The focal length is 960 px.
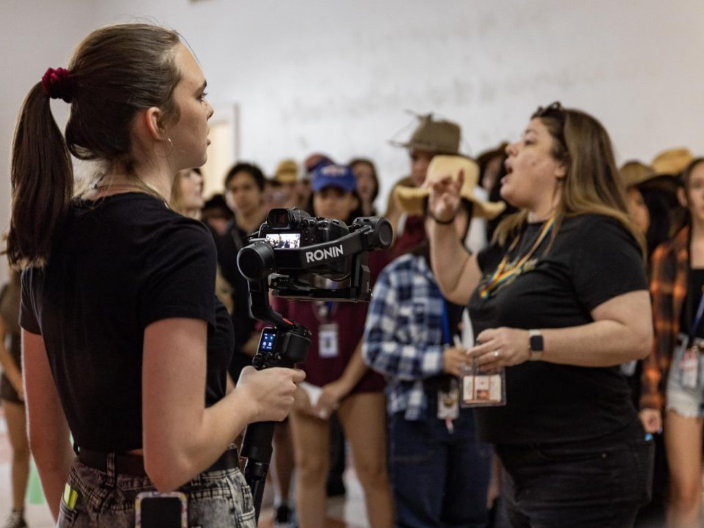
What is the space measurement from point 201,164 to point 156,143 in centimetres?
10

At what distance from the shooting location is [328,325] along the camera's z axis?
389 cm

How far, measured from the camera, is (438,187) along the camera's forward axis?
109 inches

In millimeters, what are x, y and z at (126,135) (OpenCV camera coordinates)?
(-312, -177, 1327)

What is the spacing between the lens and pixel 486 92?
643 cm

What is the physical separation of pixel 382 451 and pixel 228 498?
8.23 ft

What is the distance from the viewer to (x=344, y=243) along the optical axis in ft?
4.51

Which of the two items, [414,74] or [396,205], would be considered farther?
[414,74]

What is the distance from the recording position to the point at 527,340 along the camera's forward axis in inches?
83.9

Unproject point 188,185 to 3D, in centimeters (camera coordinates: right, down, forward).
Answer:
(-53, -25, 308)

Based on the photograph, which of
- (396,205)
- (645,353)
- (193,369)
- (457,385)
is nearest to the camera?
(193,369)

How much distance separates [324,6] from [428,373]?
16.4 feet

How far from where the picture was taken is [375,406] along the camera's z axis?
3.83 metres

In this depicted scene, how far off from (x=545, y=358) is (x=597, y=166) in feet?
1.72

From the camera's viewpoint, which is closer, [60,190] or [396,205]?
[60,190]

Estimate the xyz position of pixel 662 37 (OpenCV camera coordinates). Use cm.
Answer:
(174, -127, 533)

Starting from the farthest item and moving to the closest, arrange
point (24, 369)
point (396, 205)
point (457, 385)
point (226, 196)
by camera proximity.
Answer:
point (226, 196)
point (396, 205)
point (457, 385)
point (24, 369)

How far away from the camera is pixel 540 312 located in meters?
2.23

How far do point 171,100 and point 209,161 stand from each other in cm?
768

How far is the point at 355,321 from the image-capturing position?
3.90 metres

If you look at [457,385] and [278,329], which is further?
[457,385]

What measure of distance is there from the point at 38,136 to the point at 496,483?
3356mm

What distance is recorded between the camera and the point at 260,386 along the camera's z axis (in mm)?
1329
